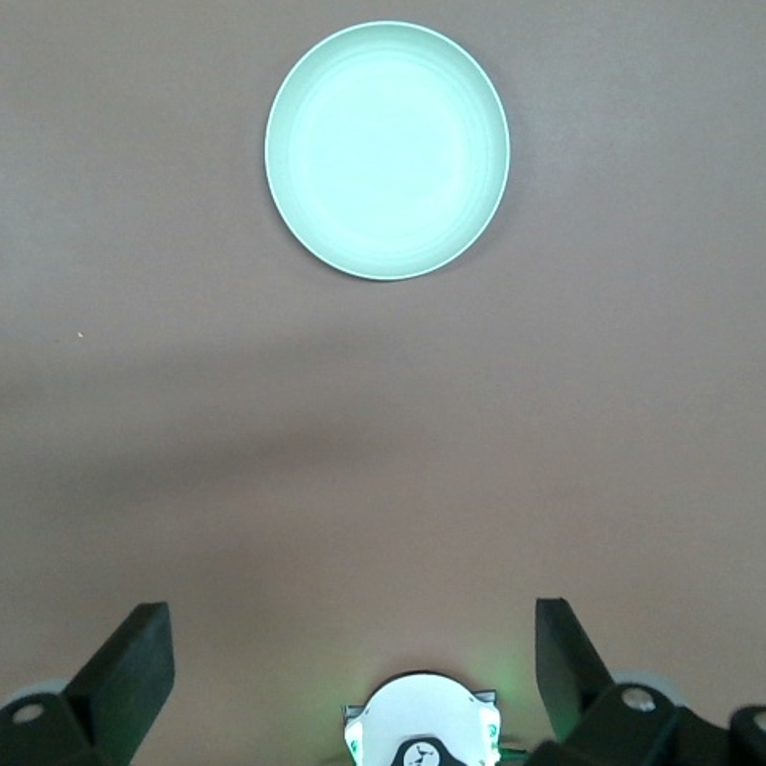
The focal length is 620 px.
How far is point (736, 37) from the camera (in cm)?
56.5
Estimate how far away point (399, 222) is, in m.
0.60
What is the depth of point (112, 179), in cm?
58.7
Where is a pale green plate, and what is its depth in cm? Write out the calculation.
Pixel: (385, 152)
Endpoints: (265, 150), (508, 150)
Size in pixels = 508 - 265 = 243 px
True size ~ 22.3 cm
Depth = focal length * true size / size in pixels = 620 * 22.3 / 243 = 56.9 cm
